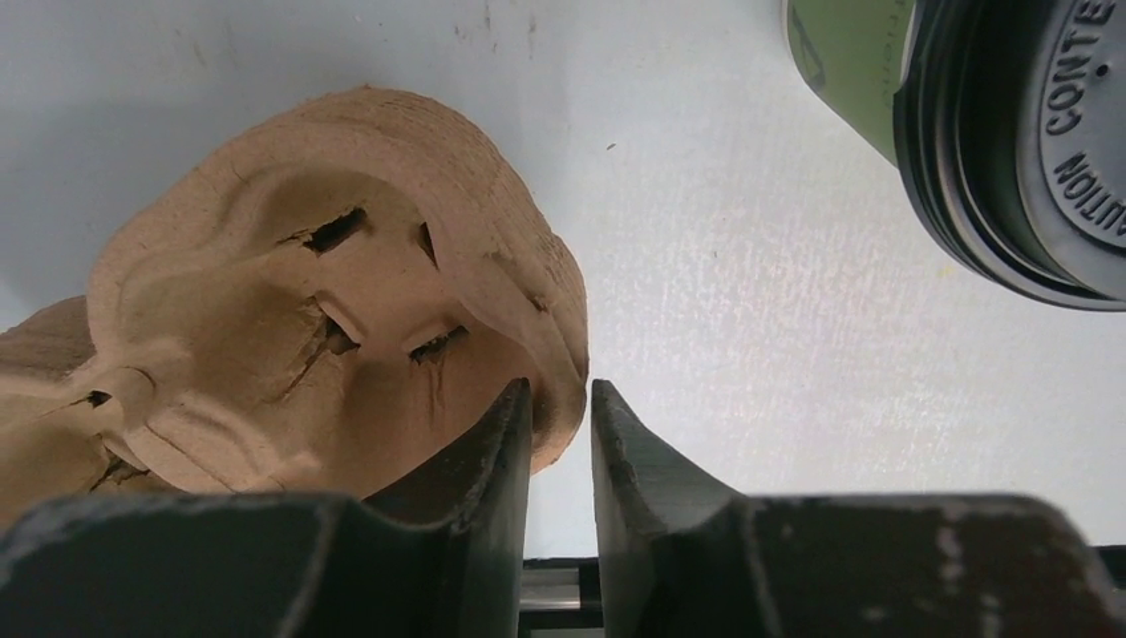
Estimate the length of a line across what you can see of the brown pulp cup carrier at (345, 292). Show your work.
Real span ≈ 15.8 cm
Edge pixels: (35, 314), (580, 277)
Span in pixels = √((580 − 35)² + (314 − 277)²) = 546 px
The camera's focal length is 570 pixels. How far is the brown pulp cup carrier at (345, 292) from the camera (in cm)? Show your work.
Depth = focal length × real span / span in pixels = 570 × 15.8 / 546 = 16.5 cm
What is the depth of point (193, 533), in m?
0.032
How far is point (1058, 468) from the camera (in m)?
0.273
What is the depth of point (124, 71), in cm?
17.7
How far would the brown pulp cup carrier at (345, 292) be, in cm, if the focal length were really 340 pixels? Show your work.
Depth = focal length × real span / span in pixels = 340 × 15.8 / 546 = 9.8 cm
